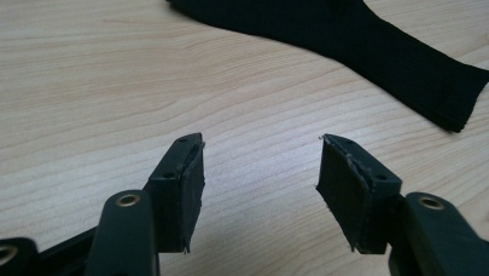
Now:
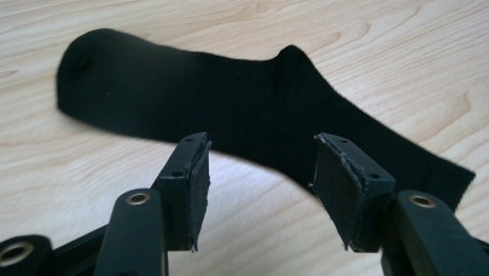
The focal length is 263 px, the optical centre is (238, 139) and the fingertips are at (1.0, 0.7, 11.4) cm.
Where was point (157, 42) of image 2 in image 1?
out of view
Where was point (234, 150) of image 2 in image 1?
[302, 45]
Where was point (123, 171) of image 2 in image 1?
[217, 47]
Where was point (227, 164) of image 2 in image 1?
[298, 52]
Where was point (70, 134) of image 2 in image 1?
[174, 21]
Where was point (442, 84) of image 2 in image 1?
[468, 26]
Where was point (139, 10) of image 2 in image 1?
out of view
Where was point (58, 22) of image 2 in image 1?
out of view
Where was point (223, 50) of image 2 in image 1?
out of view
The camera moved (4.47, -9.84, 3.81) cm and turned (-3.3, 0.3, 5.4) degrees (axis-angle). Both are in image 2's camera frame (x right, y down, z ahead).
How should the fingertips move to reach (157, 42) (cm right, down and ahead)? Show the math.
Same point in image 1: out of view, so can't triangulate
Depth: about 21.2 cm
Right of the camera = (x - centre x) * depth / focal length = (157 - 238) * 21.2 / 263 = -6.5 cm
Down from the camera = (y - centre y) * depth / focal length = (42 - 139) * 21.2 / 263 = -7.8 cm
From the fingertips = (right, down, depth) - fingertips = (-6.5, -7.8, 21.2) - (1.0, 0.7, 11.4) = (-7.5, -8.5, 9.8) cm
Between the fingers? no
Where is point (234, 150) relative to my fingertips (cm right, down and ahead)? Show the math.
Same point in image 1: (302, 45)
Lens distortion: small
Without the rotation = (302, 45) rotated by (3.3, -0.3, -5.4) degrees = (292, 22)
Disparity in y = 22 - 150 = -128 px
Pixels from centre = 22 - 139 = -117 px
Depth = (focal length * move down - pixels from centre * move ahead) / disparity = (263 * (-9.84) - (-117) * 3.81) / (-128) = (-2587.92 - (-445.77)) / (-128) = -2142.15 / (-128) = 16.7 cm
Right of the camera = (x - centre x) * depth / focal length = (234 - 238) * 16.7 / 263 = -0.3 cm
Down from the camera = (y - centre y) * depth / focal length = (150 - 139) * 16.7 / 263 = 0.7 cm
From the fingertips = (right, down, depth) - fingertips = (-0.3, 0.7, 16.7) - (1.0, 0.7, 11.4) = (-1.3, 0.0, 5.3) cm
Between the fingers? no
